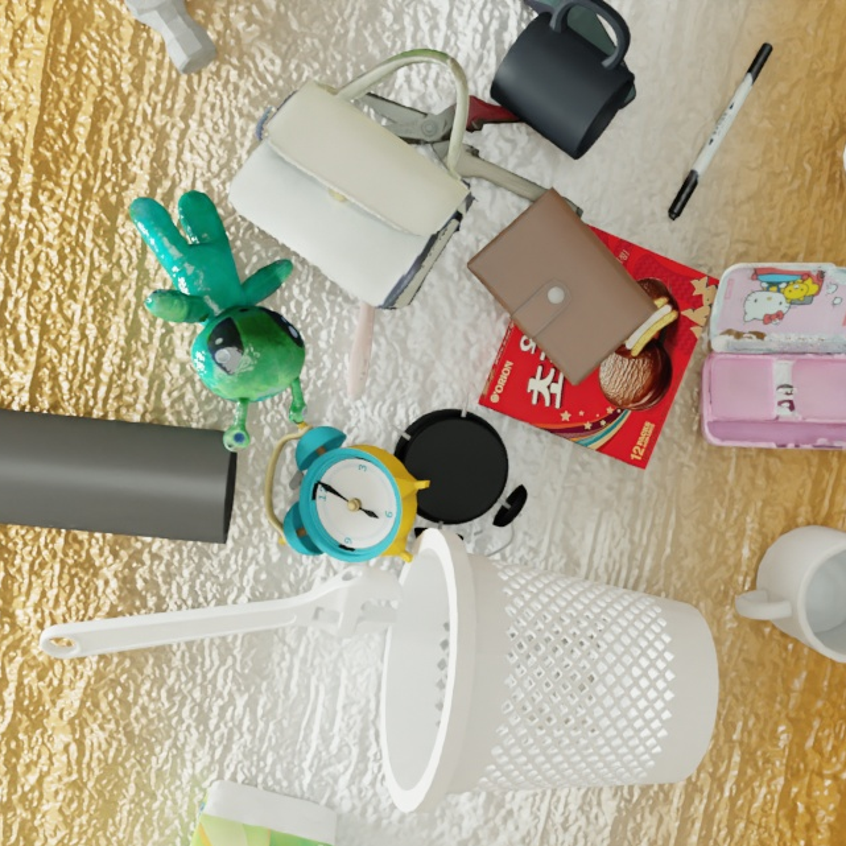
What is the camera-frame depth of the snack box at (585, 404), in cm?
91.6
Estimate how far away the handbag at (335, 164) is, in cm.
85.1
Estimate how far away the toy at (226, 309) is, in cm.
86.7
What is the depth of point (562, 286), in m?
0.877
